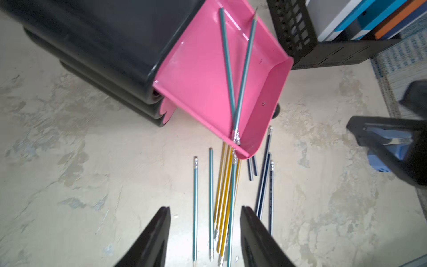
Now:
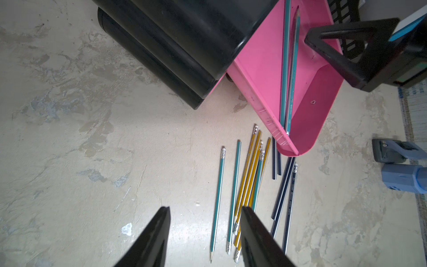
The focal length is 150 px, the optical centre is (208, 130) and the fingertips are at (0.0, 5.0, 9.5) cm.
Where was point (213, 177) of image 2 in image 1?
[189, 188]
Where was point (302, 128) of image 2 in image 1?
[254, 130]
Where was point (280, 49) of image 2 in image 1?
[222, 61]
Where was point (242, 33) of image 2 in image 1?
[150, 65]
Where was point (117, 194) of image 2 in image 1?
[96, 218]
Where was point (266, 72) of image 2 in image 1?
[208, 85]
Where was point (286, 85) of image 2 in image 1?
[233, 93]
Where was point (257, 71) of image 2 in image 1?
[197, 86]
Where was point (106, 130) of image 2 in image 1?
[81, 159]
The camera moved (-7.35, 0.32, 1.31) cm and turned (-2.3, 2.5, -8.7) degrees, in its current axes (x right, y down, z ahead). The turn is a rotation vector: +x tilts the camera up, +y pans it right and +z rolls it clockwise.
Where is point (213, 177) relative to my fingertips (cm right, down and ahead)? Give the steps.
Match in image 1: (189, 188)
Lens distortion: small
Without the rotation = (189, 188) rotated by (2.3, -2.5, 8.7) degrees = (175, 178)
Parallax in x = 175 - 213 = -38 px
Pixels from centre = 175 - 208 = -33 px
Depth = (focal length · move right - pixels from centre · move ahead) / parallax = (150 · (-7.35) - (-33) · 1.31) / (-38) = (-1102.5 - (-43.23)) / (-38) = -1059.27 / (-38) = 27.9 cm
Right of the camera ≈ 1.1 cm
Down from the camera ≈ 8.3 cm
Offset = (right, down, depth) - fingertips = (1.1, 8.3, 27.9) - (0.0, 5.0, 9.5) = (1.1, 3.3, 18.4) cm
If I closed now, would that point be between the fingertips? no
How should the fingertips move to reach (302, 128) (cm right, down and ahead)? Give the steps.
Match in image 1: (254, 130)
Lens distortion: small
Without the rotation = (254, 130) rotated by (2.3, -2.5, 8.7) degrees = (247, 130)
Parallax in x = 247 - 302 = -55 px
Pixels from centre = 247 - 208 = 39 px
Depth = (focal length · move right - pixels from centre · move ahead) / parallax = (150 · (-7.35) - 39 · 1.31) / (-55) = (-1102.5 - 51.09) / (-55) = -1153.59 / (-55) = 21.0 cm
Right of the camera = (x - centre x) · depth / focal length = (302 - 208) · 21.0 / 150 = 13.2 cm
Down from the camera = (y - centre y) · depth / focal length = (128 - 130) · 21.0 / 150 = -0.3 cm
Offset = (right, down, depth) - fingertips = (13.2, -0.3, 21.0) - (0.0, 5.0, 9.5) = (13.2, -5.3, 11.5) cm
If I closed now, would that point be between the fingertips? no
